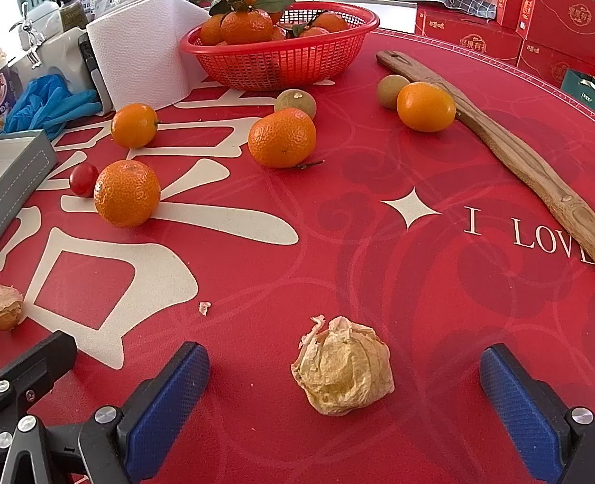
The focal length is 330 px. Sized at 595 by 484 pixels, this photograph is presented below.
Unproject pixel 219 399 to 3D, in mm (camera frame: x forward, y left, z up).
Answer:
(107, 30, -56)

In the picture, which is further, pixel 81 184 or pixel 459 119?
pixel 459 119

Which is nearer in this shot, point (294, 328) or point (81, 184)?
point (294, 328)

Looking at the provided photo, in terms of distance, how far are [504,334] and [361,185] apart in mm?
101

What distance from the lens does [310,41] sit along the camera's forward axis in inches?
7.33

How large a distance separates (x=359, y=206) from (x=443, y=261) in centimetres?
4.8

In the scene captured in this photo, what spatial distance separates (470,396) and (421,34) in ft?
4.456

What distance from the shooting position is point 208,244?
15.2cm

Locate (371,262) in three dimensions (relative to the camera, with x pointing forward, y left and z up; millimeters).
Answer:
(136, -31, -9)

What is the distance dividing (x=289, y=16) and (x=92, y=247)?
0.284 m

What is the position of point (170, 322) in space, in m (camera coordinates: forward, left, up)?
(0.129, 0.055, -0.033)

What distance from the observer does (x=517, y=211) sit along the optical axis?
14.5cm

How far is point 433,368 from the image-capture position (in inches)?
4.12

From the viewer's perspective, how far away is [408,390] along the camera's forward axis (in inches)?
3.99

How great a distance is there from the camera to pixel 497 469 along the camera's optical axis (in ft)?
0.251

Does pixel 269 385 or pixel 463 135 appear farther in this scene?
pixel 463 135

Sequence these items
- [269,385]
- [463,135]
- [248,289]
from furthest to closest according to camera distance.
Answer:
1. [463,135]
2. [248,289]
3. [269,385]

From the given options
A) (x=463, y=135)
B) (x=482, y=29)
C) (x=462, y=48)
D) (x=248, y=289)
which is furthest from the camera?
(x=482, y=29)

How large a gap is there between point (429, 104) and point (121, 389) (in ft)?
0.709

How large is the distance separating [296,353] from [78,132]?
1.012 ft

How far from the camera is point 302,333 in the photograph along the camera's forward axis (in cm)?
12.0

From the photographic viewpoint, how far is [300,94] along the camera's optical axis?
0.187 m

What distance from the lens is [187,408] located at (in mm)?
93
